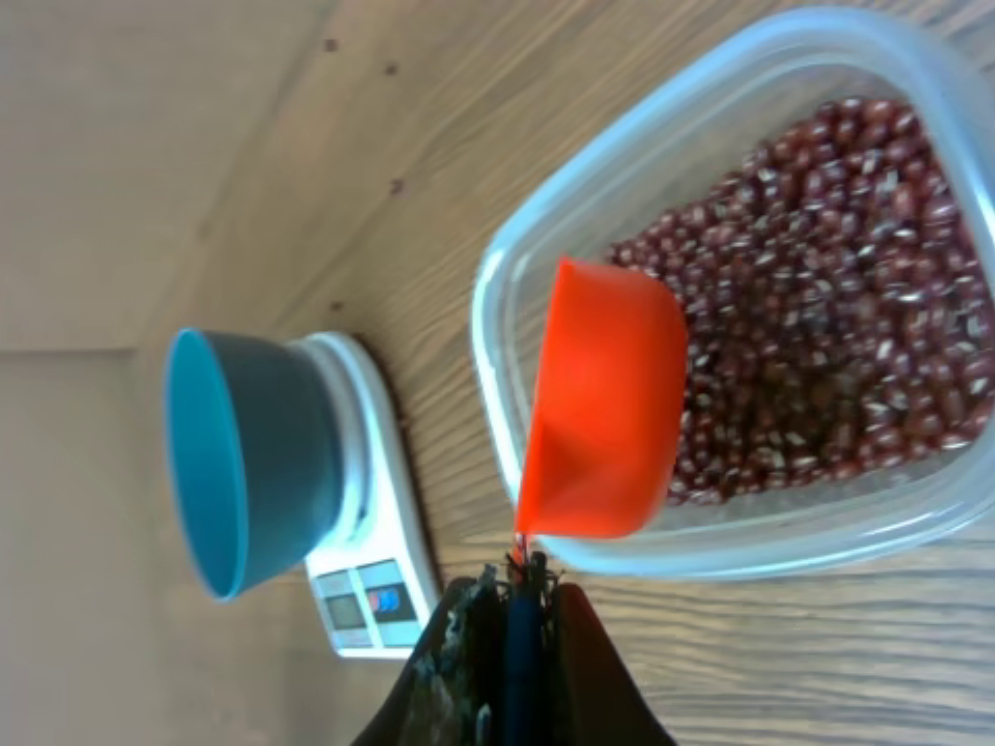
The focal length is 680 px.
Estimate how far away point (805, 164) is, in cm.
17.4
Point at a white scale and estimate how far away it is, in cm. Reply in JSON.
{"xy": [370, 566], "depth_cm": 42.4}
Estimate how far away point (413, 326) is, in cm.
40.4
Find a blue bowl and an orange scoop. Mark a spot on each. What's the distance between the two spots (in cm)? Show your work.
Blue bowl: pixel (249, 436), depth ≈ 35.0 cm
Orange scoop: pixel (606, 427), depth ≈ 13.5 cm
Offset across the image ≈ 16.6 cm
Depth offset = 35.0 − 13.5 = 21.5 cm
Distance = √(offset across the image² + depth offset²) = √(16.6² + 21.5²) = 27.2 cm
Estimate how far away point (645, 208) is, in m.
0.205
